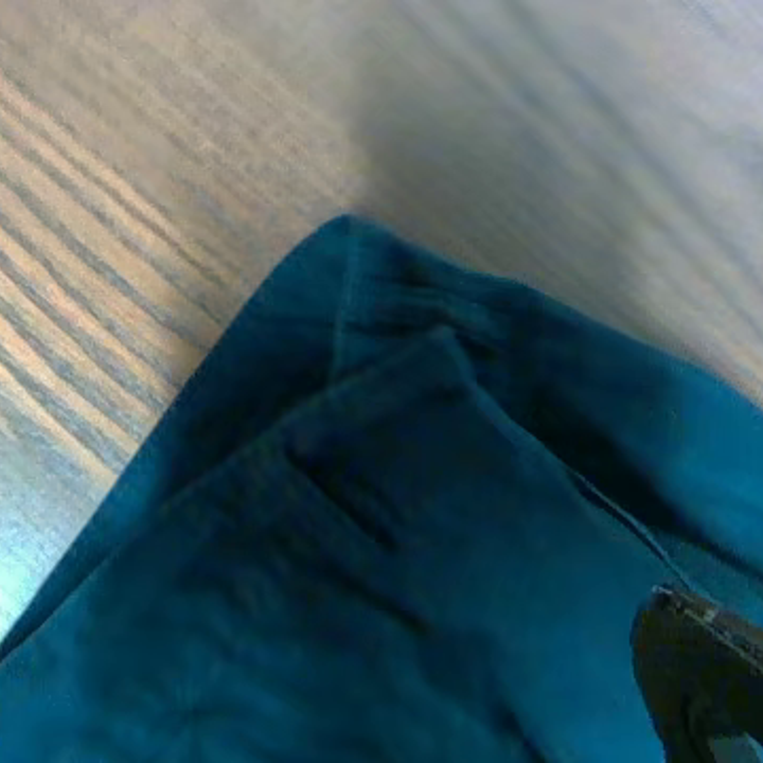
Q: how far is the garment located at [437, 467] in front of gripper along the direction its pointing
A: 116 mm
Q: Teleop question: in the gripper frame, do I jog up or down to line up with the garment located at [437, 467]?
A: down
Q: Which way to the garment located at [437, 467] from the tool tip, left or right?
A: right
